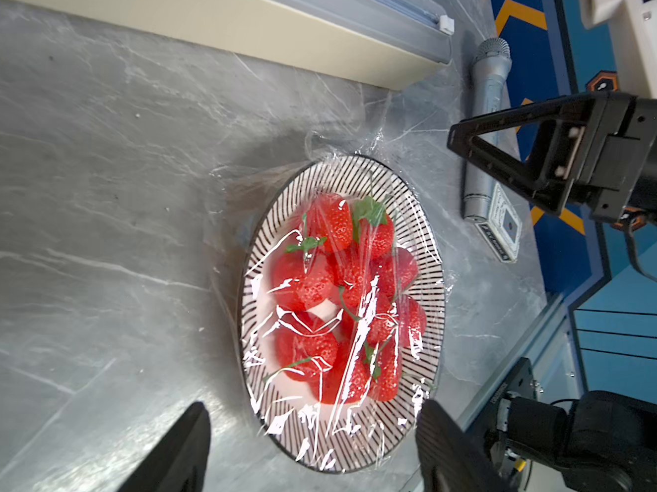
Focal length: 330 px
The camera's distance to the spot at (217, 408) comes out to 203 millimetres.
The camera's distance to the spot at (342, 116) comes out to 288 millimetres.
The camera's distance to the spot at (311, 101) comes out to 266 millimetres.
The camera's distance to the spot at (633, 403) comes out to 358 millimetres.
